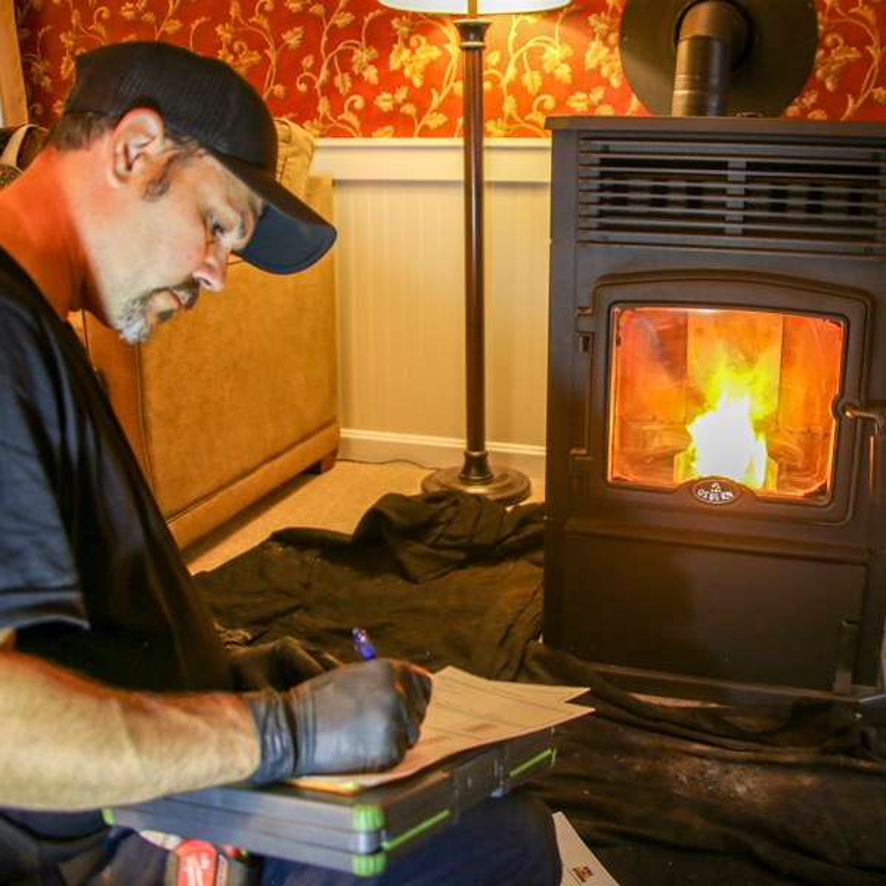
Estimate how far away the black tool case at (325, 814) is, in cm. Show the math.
Edges: (112, 820), (554, 741)
Real size ≈ 32.7 cm
Size in pixels = √((554 - 112)² + (820 - 741)²) = 449 px
Focal length ≈ 940 px
Depth = focal length × real size / size in pixels = 940 × 32.7 / 449 = 68.5 cm
